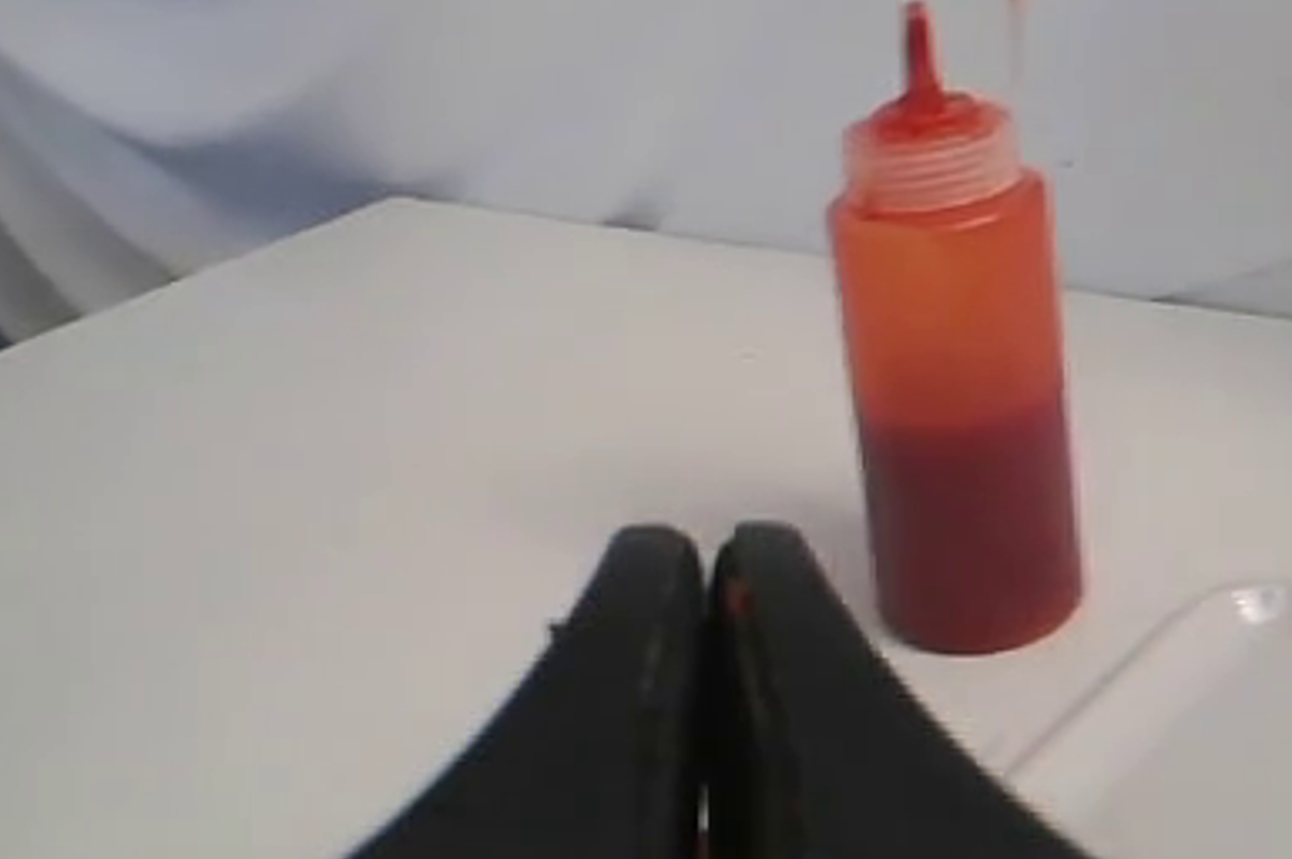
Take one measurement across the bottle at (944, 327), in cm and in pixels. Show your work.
Actual span ≈ 6.7 cm
Edge pixels: (842, 341), (1062, 313)
Span in the image = √((1062 − 842)² + (341 − 313)²) = 222 px
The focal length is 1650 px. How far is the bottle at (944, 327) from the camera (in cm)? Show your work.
Depth = focal length × actual span ÷ span in the image = 1650 × 6.7 ÷ 222 = 49.8 cm
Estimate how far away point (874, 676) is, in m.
0.093
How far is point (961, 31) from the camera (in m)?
0.766
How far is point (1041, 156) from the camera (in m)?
0.765
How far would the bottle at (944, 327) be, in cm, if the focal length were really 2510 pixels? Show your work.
Depth = focal length × actual span ÷ span in the image = 2510 × 6.7 ÷ 222 = 75.8 cm
